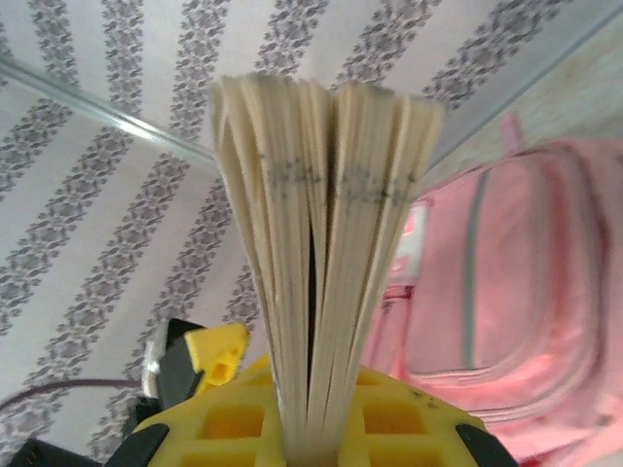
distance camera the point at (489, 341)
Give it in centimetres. 29.7 centimetres
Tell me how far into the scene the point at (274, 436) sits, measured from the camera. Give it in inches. 2.4 inches
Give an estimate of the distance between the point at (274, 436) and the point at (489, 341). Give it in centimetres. 28.1 centimetres
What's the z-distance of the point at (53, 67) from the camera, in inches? 31.2 inches
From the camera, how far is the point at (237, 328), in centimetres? 24.3 centimetres
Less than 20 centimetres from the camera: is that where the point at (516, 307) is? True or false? false
